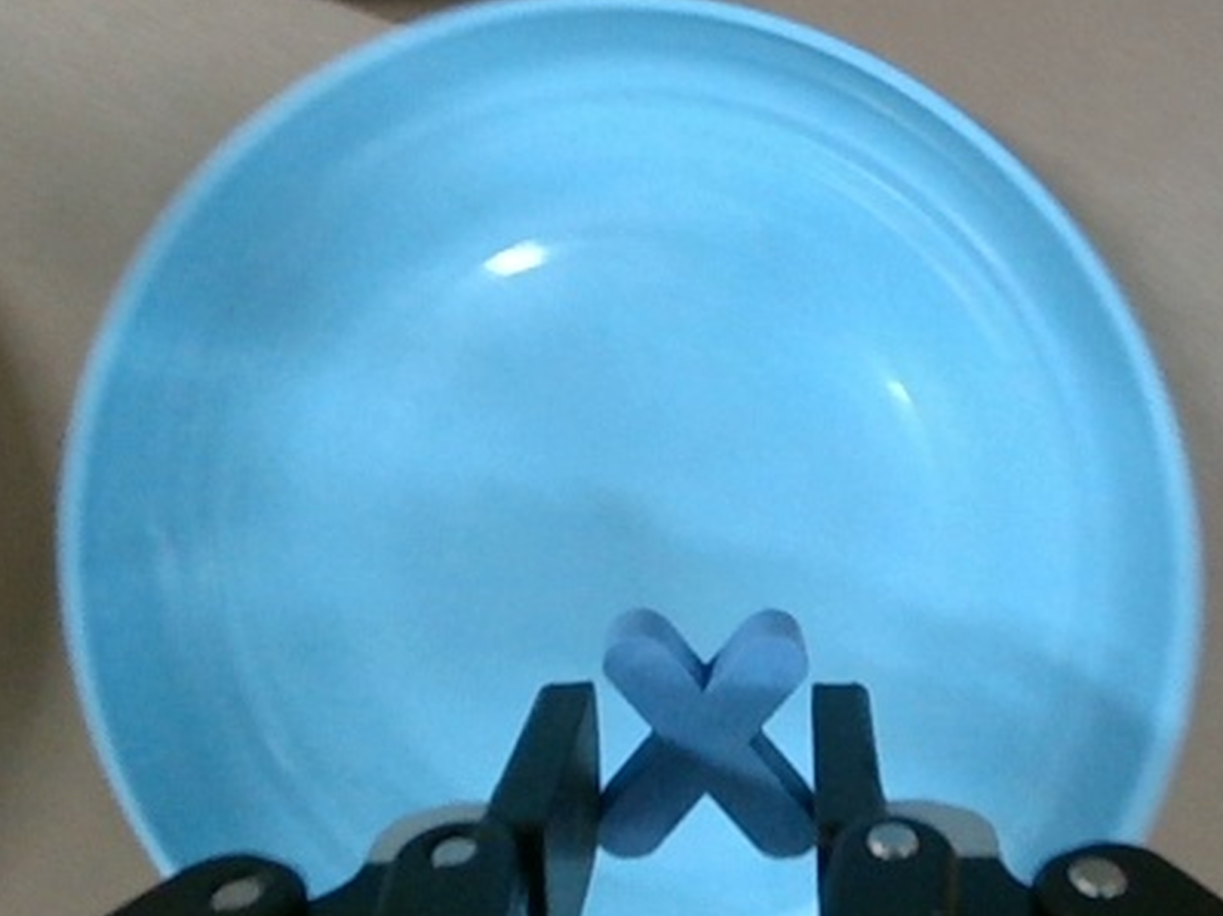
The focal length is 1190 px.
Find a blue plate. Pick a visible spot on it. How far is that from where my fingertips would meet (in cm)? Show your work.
Where the fingertips would meet: pixel (703, 745), depth ≈ 16.4 cm
Blue plate: pixel (594, 305), depth ≈ 21.9 cm
Ahead = object depth − fingertip depth = 21.9 − 16.4 = 5.5 cm
Right of the fingertips ≈ -2.3 cm
Down from the fingertips ≈ -6.1 cm
Total distance = √(ahead² + right² + down²) = √(5.5² + (-2.3)² + (-6.1)²) = 8.5 cm
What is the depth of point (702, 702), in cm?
15.0
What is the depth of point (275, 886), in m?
0.109
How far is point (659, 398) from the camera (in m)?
0.219
